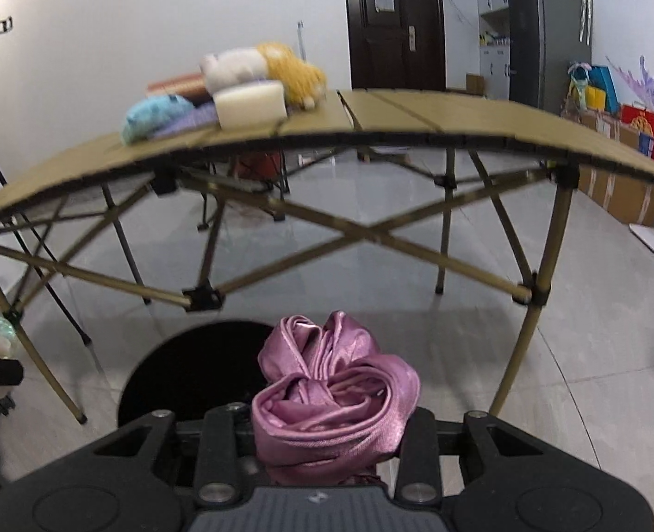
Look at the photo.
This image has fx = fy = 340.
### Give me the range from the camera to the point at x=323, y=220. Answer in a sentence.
The camera's distance to the point at x=323, y=220 comes out to 319 millimeters.

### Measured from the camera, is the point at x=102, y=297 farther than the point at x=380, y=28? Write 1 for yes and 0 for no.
0

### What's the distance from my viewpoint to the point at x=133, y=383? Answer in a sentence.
The z-distance from the camera to the point at x=133, y=383 is 330 millimeters.

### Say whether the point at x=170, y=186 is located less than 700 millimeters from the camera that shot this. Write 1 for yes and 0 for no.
1

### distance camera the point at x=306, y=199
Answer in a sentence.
In camera coordinates, the point at x=306, y=199 has a depth of 1499 millimeters.

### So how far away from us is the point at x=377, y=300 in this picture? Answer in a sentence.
The point at x=377, y=300 has a depth from the camera of 868 millimeters.

